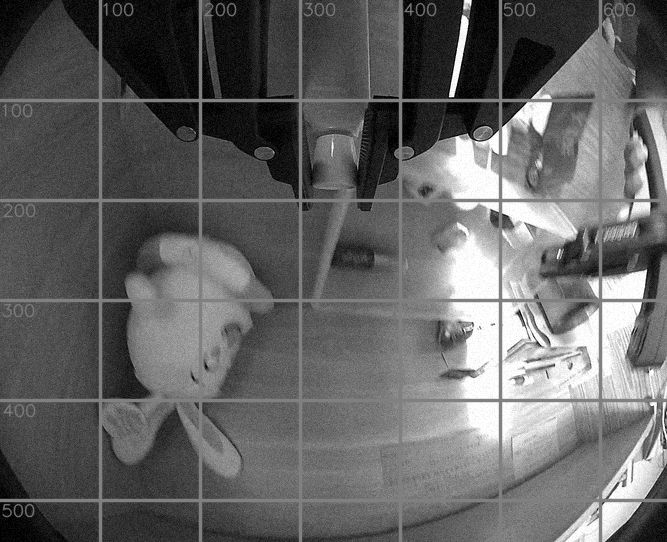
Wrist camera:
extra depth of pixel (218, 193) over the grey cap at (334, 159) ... 12.9 cm
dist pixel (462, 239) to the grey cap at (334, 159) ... 23.7 cm
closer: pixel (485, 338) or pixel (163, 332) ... pixel (163, 332)
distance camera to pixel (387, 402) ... 32.0 cm
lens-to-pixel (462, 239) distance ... 28.3 cm
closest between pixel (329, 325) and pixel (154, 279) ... pixel (154, 279)
